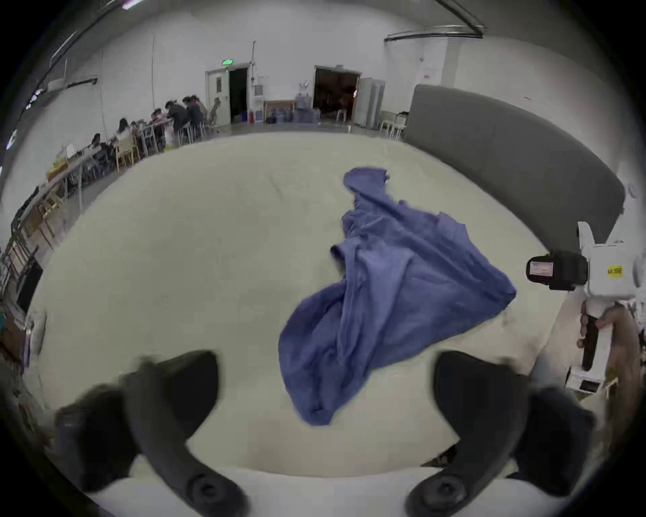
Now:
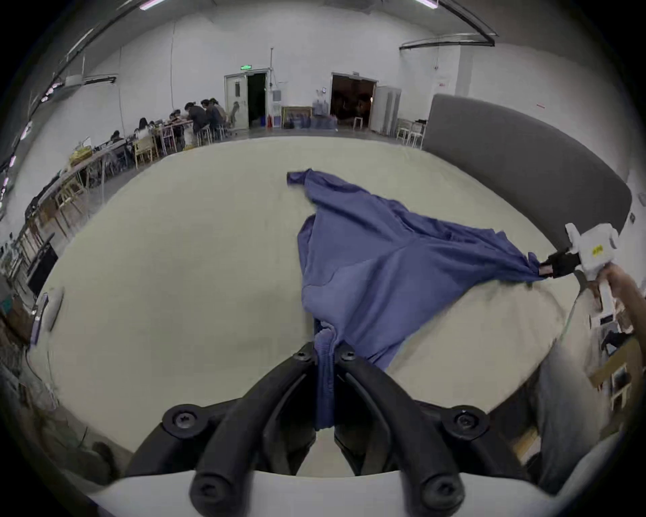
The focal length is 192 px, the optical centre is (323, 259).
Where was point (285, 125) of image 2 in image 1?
[267, 120]
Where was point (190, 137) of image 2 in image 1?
[171, 136]
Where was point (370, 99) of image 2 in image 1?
[354, 92]
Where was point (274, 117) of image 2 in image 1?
[256, 112]
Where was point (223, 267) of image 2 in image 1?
[178, 294]
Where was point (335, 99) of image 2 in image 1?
[319, 93]
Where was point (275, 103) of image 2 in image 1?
[257, 97]
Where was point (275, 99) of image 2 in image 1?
[257, 94]
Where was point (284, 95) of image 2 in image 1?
[266, 90]
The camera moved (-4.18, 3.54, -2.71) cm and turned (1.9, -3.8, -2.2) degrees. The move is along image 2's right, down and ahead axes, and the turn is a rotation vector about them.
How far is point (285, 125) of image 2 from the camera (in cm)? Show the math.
Same point in image 1: (267, 120)
Lens distortion: too large to triangulate
Depth ~ 508.1 cm
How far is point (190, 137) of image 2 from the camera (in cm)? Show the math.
Same point in image 1: (171, 136)
Lens distortion: too large to triangulate
Depth ~ 305.3 cm
